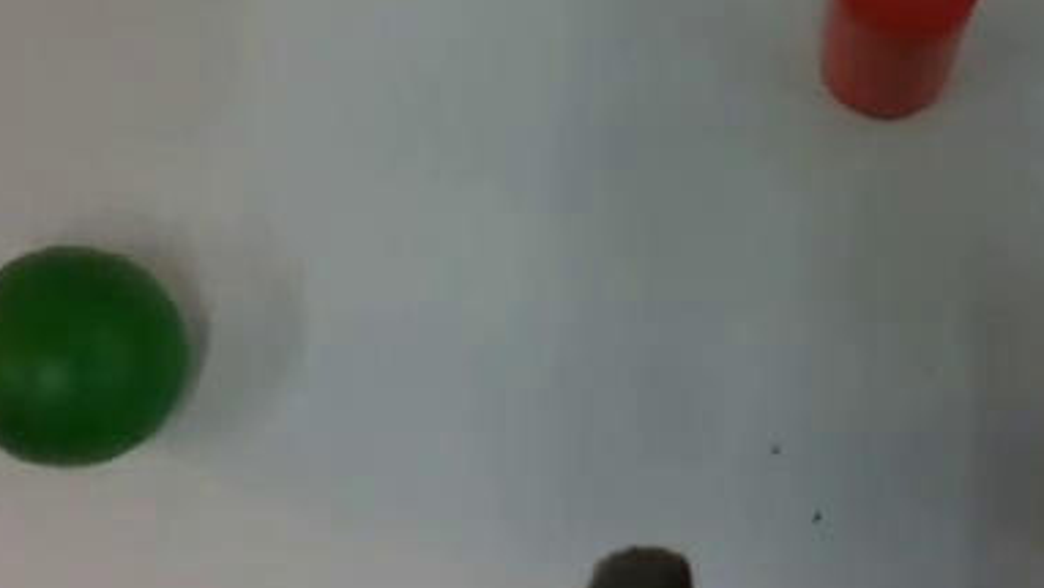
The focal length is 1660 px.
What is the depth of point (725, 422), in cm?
35.7
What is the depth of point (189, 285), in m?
0.366
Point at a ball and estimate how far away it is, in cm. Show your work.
Pixel: (72, 345)
Edge pixels: (72, 247), (72, 463)
Size in pixels = 463 - 247 = 216 px
Physical size ~ 4.3 cm
Depth = focal length * physical size / size in pixels = 1660 * 4.3 / 216 = 33.0 cm
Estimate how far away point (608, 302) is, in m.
0.364
